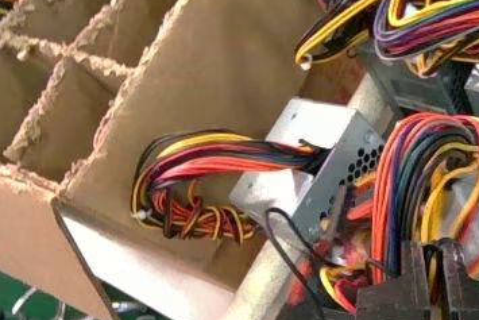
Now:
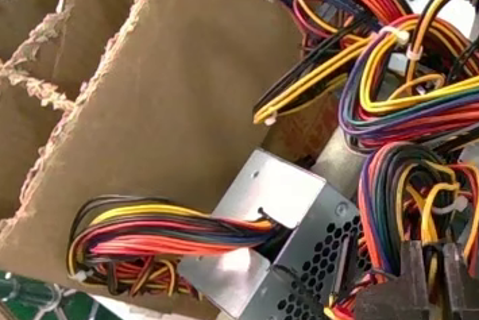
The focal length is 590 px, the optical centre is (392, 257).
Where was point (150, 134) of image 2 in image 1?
[198, 95]
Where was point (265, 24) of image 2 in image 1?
[289, 9]
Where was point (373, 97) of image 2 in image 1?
[398, 17]
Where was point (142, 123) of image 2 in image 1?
[191, 85]
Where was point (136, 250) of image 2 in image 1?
[200, 169]
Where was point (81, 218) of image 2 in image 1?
[146, 156]
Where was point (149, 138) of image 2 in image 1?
[196, 99]
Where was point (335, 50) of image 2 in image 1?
out of view
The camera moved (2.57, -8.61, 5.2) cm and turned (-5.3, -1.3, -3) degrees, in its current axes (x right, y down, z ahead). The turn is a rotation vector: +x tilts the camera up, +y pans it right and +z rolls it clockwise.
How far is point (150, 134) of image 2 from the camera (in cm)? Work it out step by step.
Match in image 1: (198, 95)
Lens distortion: small
Corrected for the turn = (198, 95) rotated by (5.3, 1.3, 3) degrees = (217, 26)
Parallax in y = 26 - 134 = -108 px
Pixels from centre = 26 - 257 = -231 px
Depth = (focal length * move down - pixels from centre * move ahead) / parallax = (590 * (-8.61) - (-231) * 5.2) / (-108) = (-5079.9 - (-1201.2)) / (-108) = -3878.7 / (-108) = 35.9 cm
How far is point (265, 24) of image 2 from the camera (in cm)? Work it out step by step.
Match in image 1: (289, 9)
Lens distortion: small
Corrected for the turn = (289, 9) rotated by (5.3, 1.3, 3) degrees = (314, -62)
Parallax in y = -62 - 24 = -86 px
Pixels from centre = -62 - 257 = -319 px
Depth = (focal length * move down - pixels from centre * move ahead) / parallax = (590 * (-8.61) - (-319) * 5.2) / (-86) = (-5079.9 - (-1658.8)) / (-86) = -3421.1 / (-86) = 39.8 cm
